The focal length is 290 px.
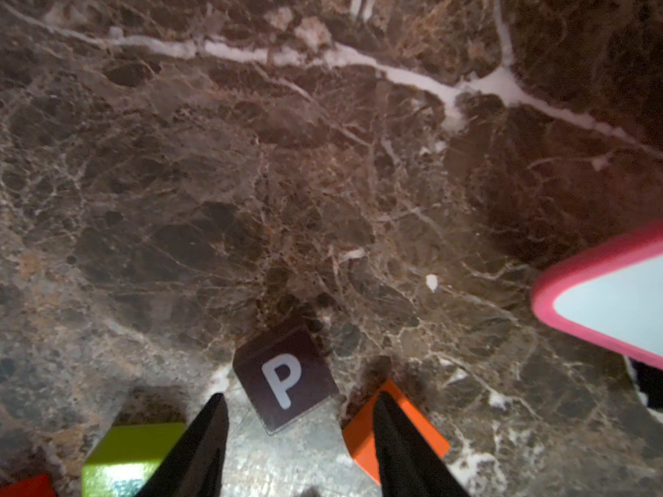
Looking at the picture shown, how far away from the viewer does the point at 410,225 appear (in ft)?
0.422

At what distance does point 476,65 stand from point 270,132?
0.093 m

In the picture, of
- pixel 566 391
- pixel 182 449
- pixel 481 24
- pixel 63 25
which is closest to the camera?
pixel 182 449

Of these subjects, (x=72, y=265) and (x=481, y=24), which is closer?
(x=72, y=265)

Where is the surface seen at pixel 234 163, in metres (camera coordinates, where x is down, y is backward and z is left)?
(-0.032, -0.110, 0.039)

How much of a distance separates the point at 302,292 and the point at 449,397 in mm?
81

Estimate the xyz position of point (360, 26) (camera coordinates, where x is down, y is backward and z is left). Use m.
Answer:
(-0.085, -0.119, -0.011)

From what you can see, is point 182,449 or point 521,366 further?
point 521,366

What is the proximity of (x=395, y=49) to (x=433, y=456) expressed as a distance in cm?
13.3

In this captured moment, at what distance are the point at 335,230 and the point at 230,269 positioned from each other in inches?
1.79

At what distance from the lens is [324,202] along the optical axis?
0.119 meters

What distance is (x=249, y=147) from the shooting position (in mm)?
111

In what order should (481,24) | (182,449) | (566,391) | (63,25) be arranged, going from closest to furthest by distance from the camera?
(182,449) → (63,25) → (481,24) → (566,391)

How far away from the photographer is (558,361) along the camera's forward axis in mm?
150

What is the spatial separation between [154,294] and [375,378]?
0.097 meters

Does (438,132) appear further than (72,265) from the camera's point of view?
Yes

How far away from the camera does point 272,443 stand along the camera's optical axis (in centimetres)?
12.0

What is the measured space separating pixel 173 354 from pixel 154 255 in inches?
1.46

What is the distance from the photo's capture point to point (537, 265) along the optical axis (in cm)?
14.4

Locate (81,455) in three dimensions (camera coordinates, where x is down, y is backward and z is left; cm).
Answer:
(7.5, -10.2, 9.7)

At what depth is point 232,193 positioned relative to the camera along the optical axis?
11.1 centimetres

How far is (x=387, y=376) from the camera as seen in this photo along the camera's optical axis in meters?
0.130

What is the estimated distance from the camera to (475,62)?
0.431ft
